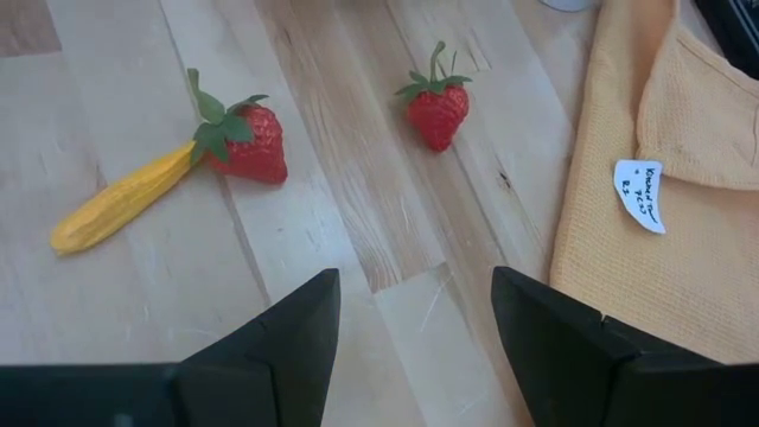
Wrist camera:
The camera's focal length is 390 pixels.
Does the part of the mustard cloth @ 670,106 lie within pixel columns width / 2 to width? Yes
For a narrow frame that holds only half the photo, right or left, which half should go in so the part of the mustard cloth @ 670,106 is included? Right
